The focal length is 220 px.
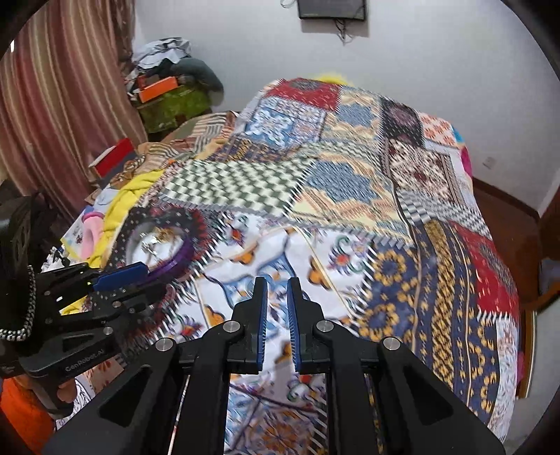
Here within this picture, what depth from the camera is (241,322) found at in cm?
8.4

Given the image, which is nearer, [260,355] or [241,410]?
[260,355]

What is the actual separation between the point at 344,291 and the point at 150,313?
9.27 inches

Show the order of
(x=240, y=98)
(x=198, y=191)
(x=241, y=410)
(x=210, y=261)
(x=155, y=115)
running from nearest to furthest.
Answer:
(x=241, y=410)
(x=210, y=261)
(x=198, y=191)
(x=155, y=115)
(x=240, y=98)

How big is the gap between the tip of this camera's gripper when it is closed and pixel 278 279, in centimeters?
11.9

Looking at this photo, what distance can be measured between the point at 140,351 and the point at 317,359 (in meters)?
0.231

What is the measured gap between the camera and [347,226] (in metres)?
0.253

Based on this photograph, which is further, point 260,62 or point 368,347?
point 260,62

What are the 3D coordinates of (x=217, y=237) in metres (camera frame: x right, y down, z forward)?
(-0.077, 0.008, 0.296)

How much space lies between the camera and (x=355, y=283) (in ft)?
0.739

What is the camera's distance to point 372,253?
0.234m

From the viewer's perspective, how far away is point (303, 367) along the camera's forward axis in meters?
0.064

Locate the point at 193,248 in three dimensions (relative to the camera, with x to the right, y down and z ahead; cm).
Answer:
(-10.9, 2.3, 28.5)

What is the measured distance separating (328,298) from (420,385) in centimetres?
18.6

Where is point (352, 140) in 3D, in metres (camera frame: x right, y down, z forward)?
(0.213, -0.243, 0.511)

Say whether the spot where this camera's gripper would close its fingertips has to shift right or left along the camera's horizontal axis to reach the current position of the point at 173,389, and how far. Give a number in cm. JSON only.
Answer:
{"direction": "left", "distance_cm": 3.5}

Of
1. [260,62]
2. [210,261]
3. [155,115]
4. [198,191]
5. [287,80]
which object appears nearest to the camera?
[210,261]

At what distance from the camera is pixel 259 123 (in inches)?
21.60

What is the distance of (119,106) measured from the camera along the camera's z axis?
120.6 cm

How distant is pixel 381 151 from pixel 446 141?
0.268 meters

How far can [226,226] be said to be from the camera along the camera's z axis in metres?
0.291

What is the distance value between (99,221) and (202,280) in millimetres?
580

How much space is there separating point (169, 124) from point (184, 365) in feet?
5.653

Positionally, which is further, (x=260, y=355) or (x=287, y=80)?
(x=287, y=80)

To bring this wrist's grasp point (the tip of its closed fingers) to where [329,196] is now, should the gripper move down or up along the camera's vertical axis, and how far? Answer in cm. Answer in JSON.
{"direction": "up", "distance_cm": 8.8}

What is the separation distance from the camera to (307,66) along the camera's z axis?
43.79 inches

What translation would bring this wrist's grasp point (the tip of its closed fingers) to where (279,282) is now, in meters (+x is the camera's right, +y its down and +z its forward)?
(0.006, 0.022, 0.116)
